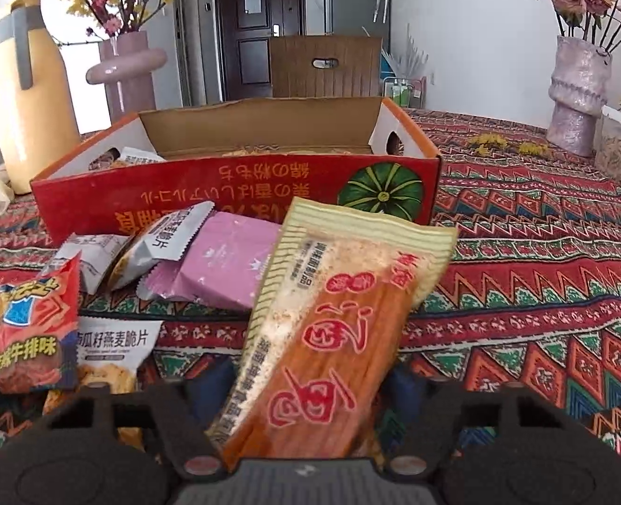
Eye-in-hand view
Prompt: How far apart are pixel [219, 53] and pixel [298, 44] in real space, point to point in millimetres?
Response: 3651 millimeters

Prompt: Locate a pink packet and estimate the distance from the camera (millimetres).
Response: [221, 264], 187 millimeters

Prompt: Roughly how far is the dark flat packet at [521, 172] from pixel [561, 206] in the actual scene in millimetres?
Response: There isn't a dark flat packet in this view.

